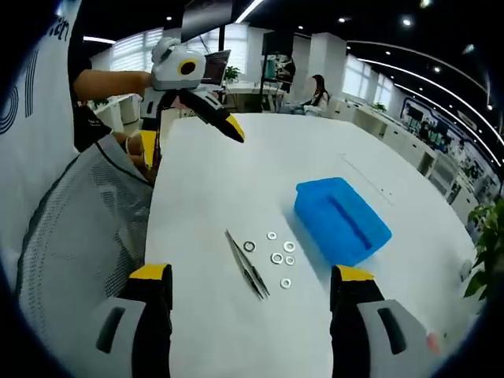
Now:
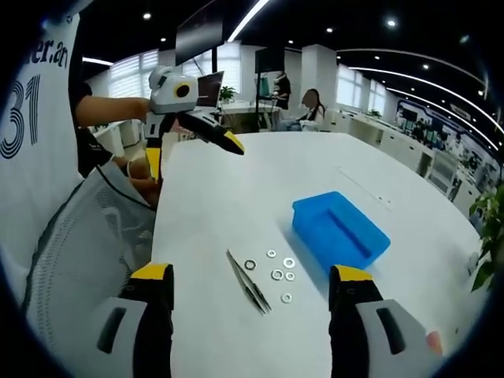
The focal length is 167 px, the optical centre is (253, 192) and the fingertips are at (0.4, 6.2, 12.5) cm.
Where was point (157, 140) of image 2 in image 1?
[153, 120]
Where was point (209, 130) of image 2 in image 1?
[210, 112]
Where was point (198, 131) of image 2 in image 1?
[199, 112]
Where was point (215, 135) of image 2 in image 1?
[216, 117]
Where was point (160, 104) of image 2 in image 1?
[161, 80]
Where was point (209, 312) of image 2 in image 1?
[207, 296]
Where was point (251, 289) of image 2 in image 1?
[249, 272]
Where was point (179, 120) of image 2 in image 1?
[180, 97]
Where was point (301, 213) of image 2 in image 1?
[304, 195]
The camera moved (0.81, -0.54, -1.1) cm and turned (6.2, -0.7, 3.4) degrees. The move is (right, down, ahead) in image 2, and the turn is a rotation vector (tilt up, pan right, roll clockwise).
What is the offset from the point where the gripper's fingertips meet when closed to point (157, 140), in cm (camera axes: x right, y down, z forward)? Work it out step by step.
Same point in image 1: (153, 120)
Lens distortion: too large to triangulate
Depth by eye ≈ 19.4 cm
Right of the camera ≈ -13.4 cm
Down from the camera ≈ -7.2 cm
Offset = (right, down, depth) - fingertips = (-13.4, -7.2, 19.4) - (0.4, 6.2, 12.5) = (-13.8, -13.4, 6.9) cm
Would closing now pinch that exact spot? no
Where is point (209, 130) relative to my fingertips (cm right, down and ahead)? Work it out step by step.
Same point in image 1: (210, 112)
Lens distortion: too large to triangulate
Depth by eye ≈ 26.3 cm
Right of the camera ≈ -7.7 cm
Down from the camera ≈ -10.7 cm
Offset = (right, down, depth) - fingertips = (-7.7, -10.7, 26.3) - (0.4, 6.2, 12.5) = (-8.1, -16.9, 13.8) cm
Would closing now pinch that exact spot? no
